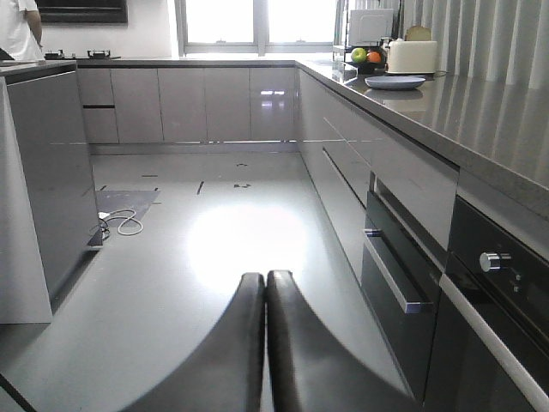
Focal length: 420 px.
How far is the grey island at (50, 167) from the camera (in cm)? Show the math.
Physical size: about 98.9 cm
Opposite edges: (50, 62), (50, 320)
Apparent size = 320 - 62 = 258 px
Distance = focal length * physical size / apparent size = 420 * 98.9 / 258 = 161.0 cm
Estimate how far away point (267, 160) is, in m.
3.69
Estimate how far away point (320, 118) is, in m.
2.50
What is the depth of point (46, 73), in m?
1.64
